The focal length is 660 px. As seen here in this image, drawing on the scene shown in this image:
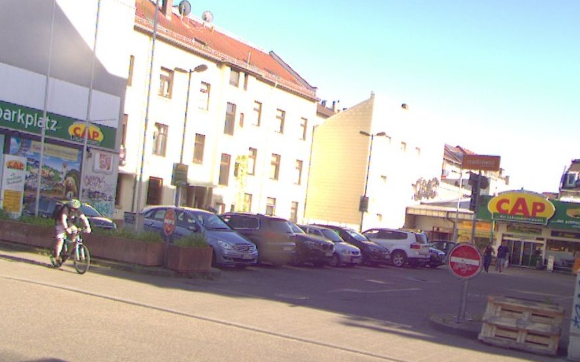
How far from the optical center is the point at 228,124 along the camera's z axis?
160ft

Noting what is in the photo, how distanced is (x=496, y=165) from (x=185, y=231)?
10.2m

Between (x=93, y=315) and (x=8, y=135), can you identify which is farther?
(x=8, y=135)

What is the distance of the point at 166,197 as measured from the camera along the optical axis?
146 feet

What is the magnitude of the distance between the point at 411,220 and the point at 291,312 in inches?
1928

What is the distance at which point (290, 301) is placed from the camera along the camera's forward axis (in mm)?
14543

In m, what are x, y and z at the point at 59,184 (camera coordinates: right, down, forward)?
(-10.61, 0.27, 32.21)

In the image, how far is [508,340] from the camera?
1069 centimetres

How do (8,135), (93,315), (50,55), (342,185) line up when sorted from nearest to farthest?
(93,315), (8,135), (50,55), (342,185)

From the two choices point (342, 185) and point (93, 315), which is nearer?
point (93, 315)

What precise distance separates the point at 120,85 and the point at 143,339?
2754 centimetres

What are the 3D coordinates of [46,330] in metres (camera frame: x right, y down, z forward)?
(-3.12, 1.87, 8.78)

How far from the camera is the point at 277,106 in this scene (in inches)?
2106

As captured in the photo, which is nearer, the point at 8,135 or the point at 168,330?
the point at 168,330

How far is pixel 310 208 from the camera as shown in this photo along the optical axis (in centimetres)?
5678

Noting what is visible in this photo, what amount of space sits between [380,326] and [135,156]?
32589 mm

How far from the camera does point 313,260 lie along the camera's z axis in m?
23.3

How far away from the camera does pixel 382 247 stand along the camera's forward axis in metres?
29.5

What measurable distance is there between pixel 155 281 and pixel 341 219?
130 ft

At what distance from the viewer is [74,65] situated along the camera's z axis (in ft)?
107

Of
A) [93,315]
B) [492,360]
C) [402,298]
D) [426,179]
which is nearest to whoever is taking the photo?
[492,360]

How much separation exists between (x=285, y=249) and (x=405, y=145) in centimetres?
3891

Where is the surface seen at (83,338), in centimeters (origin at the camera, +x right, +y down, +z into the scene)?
(-258, 193, 852)
